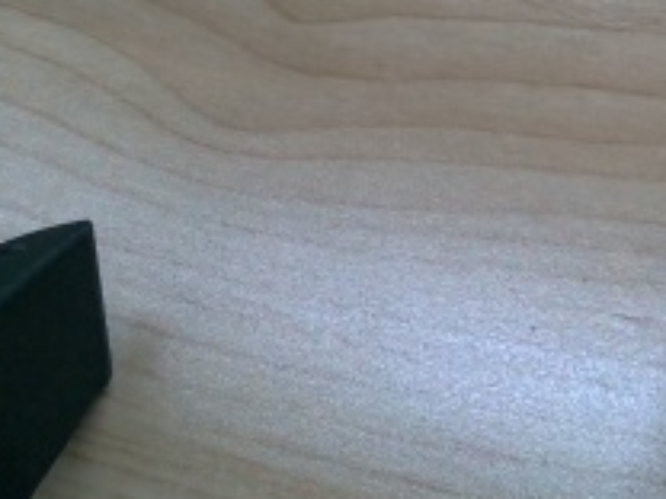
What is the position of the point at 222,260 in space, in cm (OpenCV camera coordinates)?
(-1.8, 0.2, 11.8)

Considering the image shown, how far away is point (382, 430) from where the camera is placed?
10.6 cm

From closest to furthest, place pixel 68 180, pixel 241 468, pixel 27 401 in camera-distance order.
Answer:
pixel 27 401
pixel 241 468
pixel 68 180

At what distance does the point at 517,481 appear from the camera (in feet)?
0.334

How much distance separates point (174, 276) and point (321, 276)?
24 millimetres

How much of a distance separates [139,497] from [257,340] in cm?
2.8

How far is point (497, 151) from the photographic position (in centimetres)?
12.4

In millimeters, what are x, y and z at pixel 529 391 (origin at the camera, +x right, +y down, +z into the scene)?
(30, 22, 107)

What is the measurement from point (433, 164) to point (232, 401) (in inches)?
2.08

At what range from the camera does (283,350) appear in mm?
112

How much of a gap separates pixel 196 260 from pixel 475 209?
0.048 meters

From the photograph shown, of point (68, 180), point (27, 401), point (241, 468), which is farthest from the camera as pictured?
point (68, 180)

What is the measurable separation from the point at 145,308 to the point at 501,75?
7.8 cm

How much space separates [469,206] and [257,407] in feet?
0.159

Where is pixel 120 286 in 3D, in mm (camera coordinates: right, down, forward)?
(-35, 6, 117)

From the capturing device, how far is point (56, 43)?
0.139 meters

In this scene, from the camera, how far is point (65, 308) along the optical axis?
0.082 m

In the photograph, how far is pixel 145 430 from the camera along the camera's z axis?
108 millimetres

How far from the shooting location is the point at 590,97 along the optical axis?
5.06 inches

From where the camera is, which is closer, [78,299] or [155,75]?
[78,299]

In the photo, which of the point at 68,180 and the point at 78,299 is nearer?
the point at 78,299

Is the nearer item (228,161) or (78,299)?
(78,299)

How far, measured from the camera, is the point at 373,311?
11.3cm
